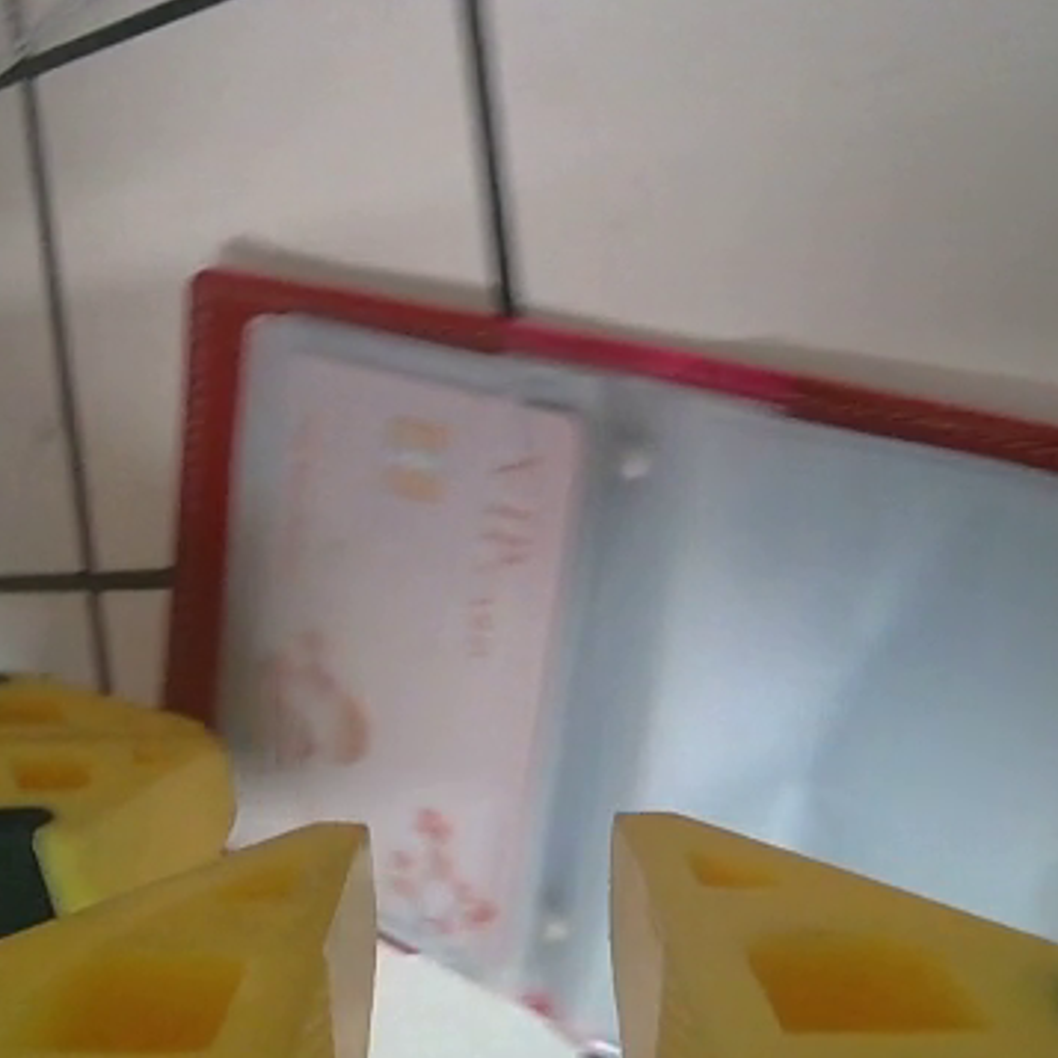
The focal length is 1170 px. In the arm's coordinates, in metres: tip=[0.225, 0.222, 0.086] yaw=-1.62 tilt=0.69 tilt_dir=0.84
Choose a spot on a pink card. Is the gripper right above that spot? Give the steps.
Pink card: pixel (407, 614)
Spot straight below the gripper: (783, 681)
Gap right in the picture ≈ -0.056 m
Gap up in the picture ≈ 0.005 m
Picture right, in the arm's axes = (cos(yaw), sin(yaw)) = (cos(-1.62), sin(-1.62)) = (-0.049, -0.999)
Picture up, in the arm's axes = (-sin(yaw), cos(yaw)) = (0.999, -0.049)
Move = gap right · picture right + gap up · picture up = -0.056 · (-0.049, -0.999) + 0.005 · (0.999, -0.049) = (0.008, 0.056) m
New position = tip + move = (0.225, 0.222) + (0.008, 0.056) = (0.233, 0.278) m
Distance to move = √(0.008² + 0.056²) = 0.057 m
Lined up (within 0.02 m)? 0.057 ≥ 0.02, so no
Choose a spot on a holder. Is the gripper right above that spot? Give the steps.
Holder: pixel (911, 644)
Spot straight below the gripper: (783, 681)
Gap right in the picture ≈ 0.016 m
Gap up in the picture ≈ 0.007 m
Picture right, in the arm's axes = (cos(yaw), sin(yaw)) = (cos(-1.62), sin(-1.62)) = (-0.049, -0.999)
Picture up, in the arm's axes = (-sin(yaw), cos(yaw)) = (0.999, -0.049)
Move = gap right · picture right + gap up · picture up = 0.016 · (-0.049, -0.999) + 0.007 · (0.999, -0.049) = (0.006, -0.016) m
New position = tip + move = (0.225, 0.222) + (0.006, -0.016) = (0.231, 0.206) m
Distance to move = √(0.006² + (-0.016)²) = 0.017 m
Lined up (within 0.02 m)? 0.017 < 0.02, so yes
